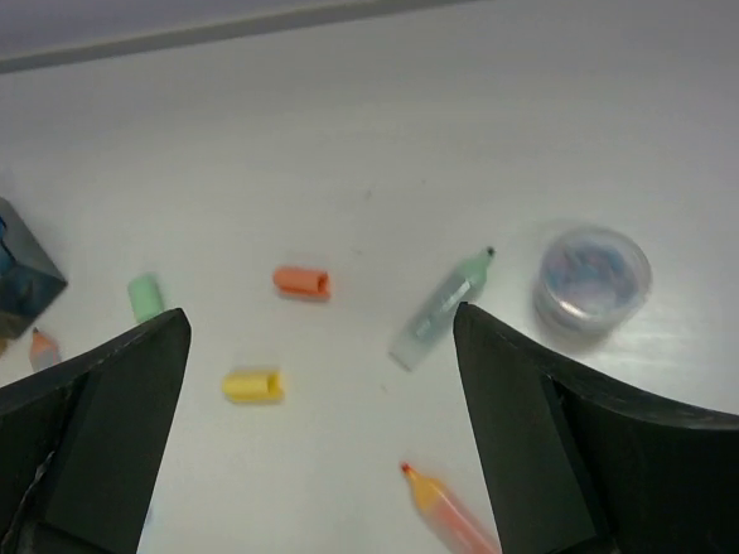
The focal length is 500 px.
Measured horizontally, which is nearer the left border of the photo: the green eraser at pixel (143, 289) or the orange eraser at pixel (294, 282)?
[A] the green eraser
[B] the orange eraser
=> A
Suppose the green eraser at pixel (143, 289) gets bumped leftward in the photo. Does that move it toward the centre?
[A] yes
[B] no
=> B
